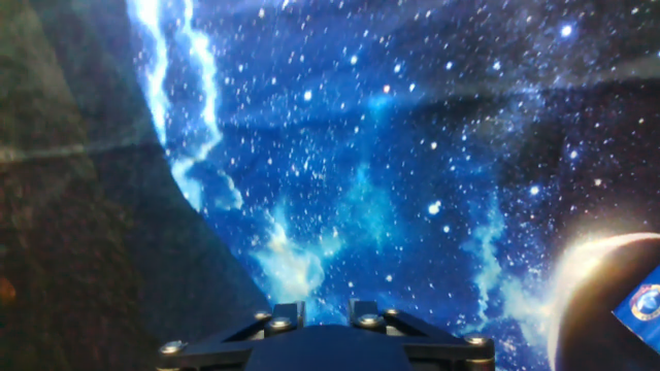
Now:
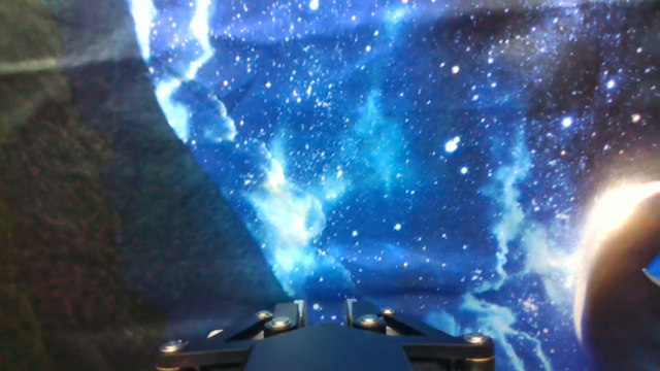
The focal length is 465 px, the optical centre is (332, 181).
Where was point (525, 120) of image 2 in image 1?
[497, 188]
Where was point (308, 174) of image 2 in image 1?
[308, 235]
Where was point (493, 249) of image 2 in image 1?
[475, 297]
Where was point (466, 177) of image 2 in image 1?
[448, 235]
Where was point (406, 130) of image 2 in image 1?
[393, 196]
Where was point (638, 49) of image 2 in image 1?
[596, 124]
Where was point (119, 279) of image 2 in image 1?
[142, 329]
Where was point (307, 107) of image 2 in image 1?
[305, 179]
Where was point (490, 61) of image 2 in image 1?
[464, 138]
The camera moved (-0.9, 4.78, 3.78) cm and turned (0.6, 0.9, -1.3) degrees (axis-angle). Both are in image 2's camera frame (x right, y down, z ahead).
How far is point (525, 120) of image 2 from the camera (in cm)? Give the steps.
In image 1: (497, 188)
Lens distortion: small
Without the rotation = (497, 188) rotated by (-0.6, -0.9, 1.3) degrees = (489, 196)
Shift in y = 196 - 120 = 76 px
Pixels from centre = 196 - 181 = 15 px
Depth = (focal length · move down - pixels from centre · move ahead) / shift = (465 · 4.78 - 15 · 3.78) / 76 = (2222.7 - 56.7) / 76 = 2166 / 76 = 28.5 cm
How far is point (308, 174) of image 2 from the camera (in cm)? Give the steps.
In image 1: (308, 235)
Lens distortion: small
Without the rotation = (308, 235) rotated by (-0.6, -0.9, 1.3) degrees = (299, 239)
Shift in y = 239 - 174 = 65 px
Pixels from centre = 239 - 181 = 58 px
Depth = (focal length · move down - pixels from centre · move ahead) / shift = (465 · 4.78 - 58 · 3.78) / 65 = (2222.7 - 219.24) / 65 = 2003.46 / 65 = 30.8 cm
